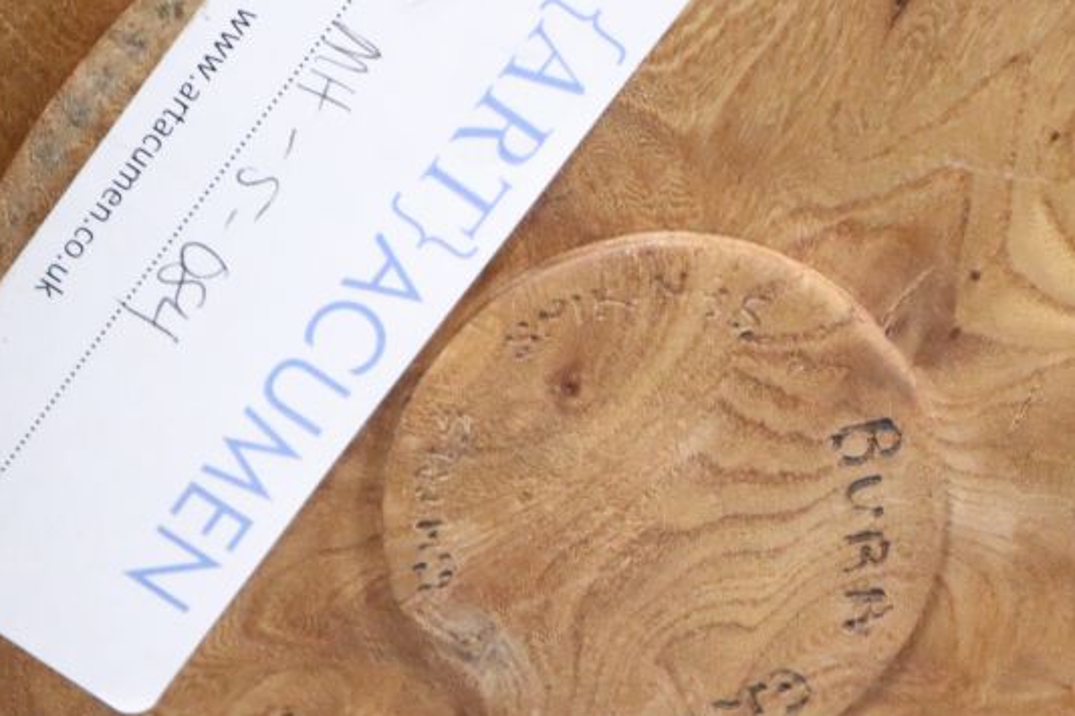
From where this photo was taken, how far away is the turned wood ring at (x=666, y=505)? Reply in plain English.
Answer: From the lens, the turned wood ring at (x=666, y=505) is about 19.5 cm away.
From where this photo was taken, how far away is the spot at (x=969, y=69)? Reply in plain English.
Answer: From the lens, the spot at (x=969, y=69) is about 19.1 cm away.
From where this photo was taken, how far away is the spot at (x=341, y=39)? Reply in plain English.
Answer: From the lens, the spot at (x=341, y=39) is about 18.9 cm away.
From where this photo was taken, how far away is the spot at (x=721, y=343)? Reply in plain English.
Answer: From the lens, the spot at (x=721, y=343) is about 19.3 cm away.
From where this photo was taken, how far away is the spot at (x=470, y=392)? Reply in plain English.
Answer: From the lens, the spot at (x=470, y=392) is about 19.2 cm away.
how far the turned wood ring at (x=666, y=505) from the spot at (x=721, y=343)
Reply in plain English.
Answer: The spot at (x=721, y=343) lies at a distance from the turned wood ring at (x=666, y=505) of about 1.7 cm.
